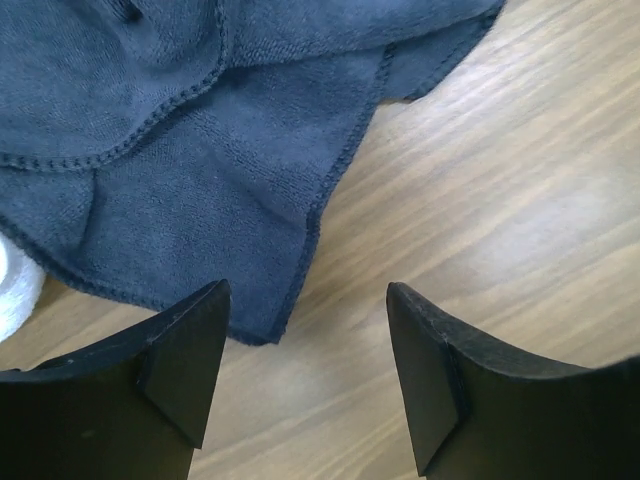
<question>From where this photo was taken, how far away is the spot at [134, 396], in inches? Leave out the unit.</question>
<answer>3.0</answer>
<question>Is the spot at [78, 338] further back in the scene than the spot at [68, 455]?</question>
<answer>Yes.</answer>
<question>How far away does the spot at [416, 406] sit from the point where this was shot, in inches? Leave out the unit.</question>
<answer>4.2</answer>
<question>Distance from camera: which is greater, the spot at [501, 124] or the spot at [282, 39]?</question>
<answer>spot at [501, 124]</answer>
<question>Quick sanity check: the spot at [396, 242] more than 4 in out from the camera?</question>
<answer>Yes.</answer>
